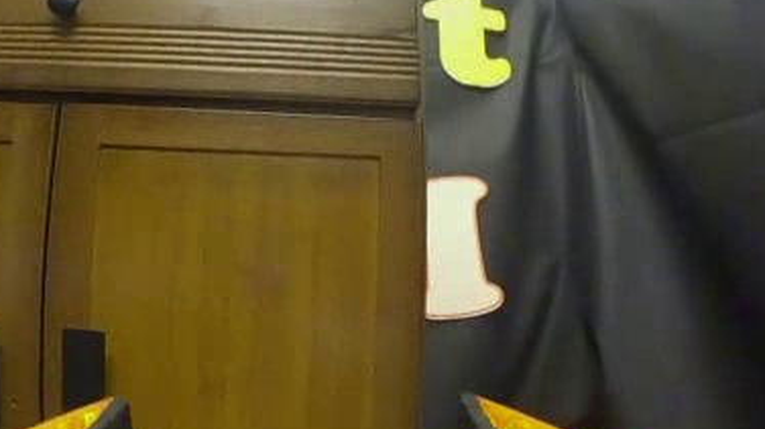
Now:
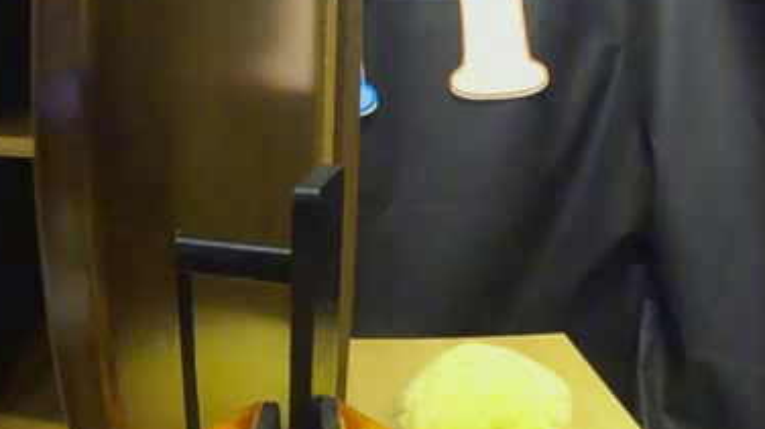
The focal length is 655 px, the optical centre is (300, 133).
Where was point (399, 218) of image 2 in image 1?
hidden
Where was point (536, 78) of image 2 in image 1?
[492, 298]
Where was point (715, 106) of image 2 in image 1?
[653, 307]
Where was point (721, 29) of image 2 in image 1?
[655, 240]
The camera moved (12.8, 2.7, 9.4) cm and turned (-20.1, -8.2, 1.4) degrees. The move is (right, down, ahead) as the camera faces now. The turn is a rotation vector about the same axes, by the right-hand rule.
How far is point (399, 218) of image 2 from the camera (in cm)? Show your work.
Same point in image 1: hidden, so can't triangulate
Depth ~ 111.7 cm
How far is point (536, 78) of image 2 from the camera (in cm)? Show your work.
Same point in image 1: (492, 298)
Lens distortion: too large to triangulate
Depth ~ 108.9 cm
